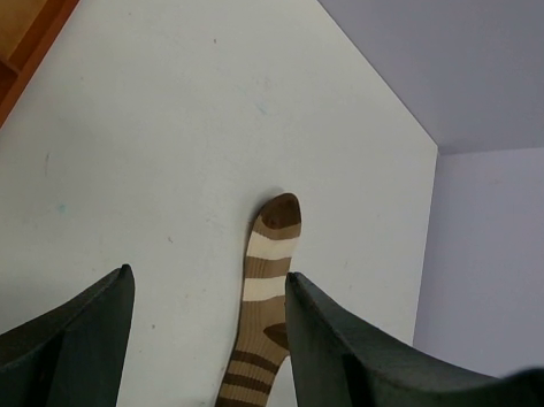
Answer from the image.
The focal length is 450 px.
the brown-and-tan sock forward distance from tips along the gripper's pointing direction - 127 mm.
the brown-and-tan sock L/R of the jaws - Right.
